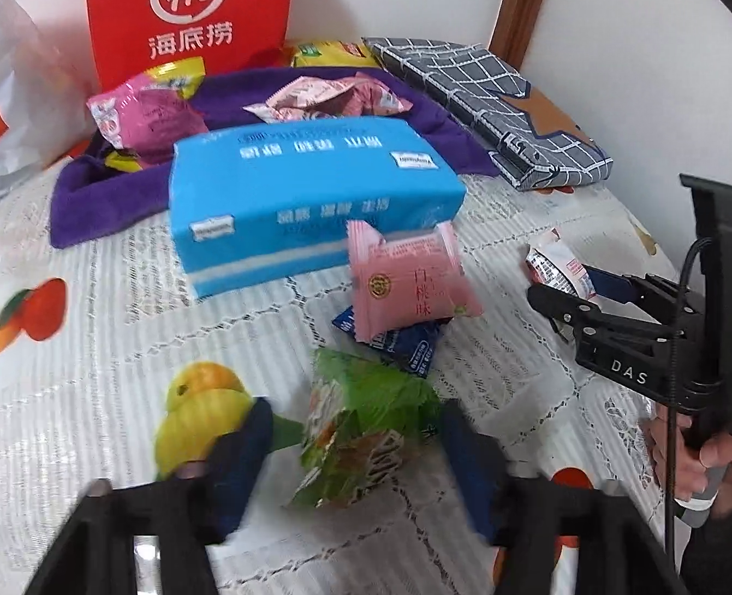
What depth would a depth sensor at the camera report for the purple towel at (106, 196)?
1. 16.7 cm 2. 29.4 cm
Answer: 1
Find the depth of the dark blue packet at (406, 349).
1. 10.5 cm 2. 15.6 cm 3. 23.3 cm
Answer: 2
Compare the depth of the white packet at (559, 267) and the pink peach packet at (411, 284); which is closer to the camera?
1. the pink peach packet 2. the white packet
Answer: 1
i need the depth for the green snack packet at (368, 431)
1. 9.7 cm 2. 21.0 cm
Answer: 1
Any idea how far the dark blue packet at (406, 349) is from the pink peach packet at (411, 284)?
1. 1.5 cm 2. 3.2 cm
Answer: 2
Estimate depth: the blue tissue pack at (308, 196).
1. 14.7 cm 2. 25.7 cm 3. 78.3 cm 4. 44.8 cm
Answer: 1
